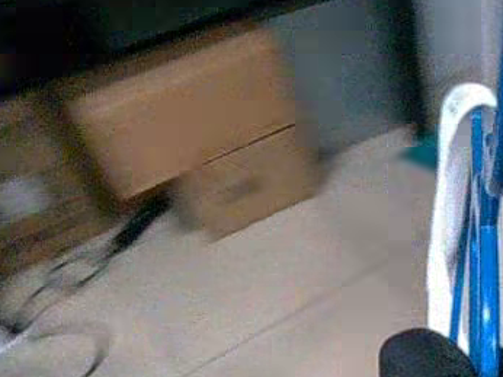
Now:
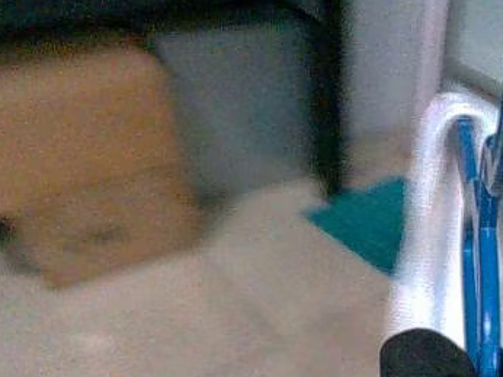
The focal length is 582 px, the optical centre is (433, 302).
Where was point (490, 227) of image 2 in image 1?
on the gripper
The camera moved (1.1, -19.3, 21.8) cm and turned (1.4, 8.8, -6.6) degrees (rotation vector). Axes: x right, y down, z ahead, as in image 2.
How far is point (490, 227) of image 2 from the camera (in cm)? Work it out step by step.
Match in image 1: it moves with the camera, so can't triangulate
Estimated depth ≈ 10.8 cm
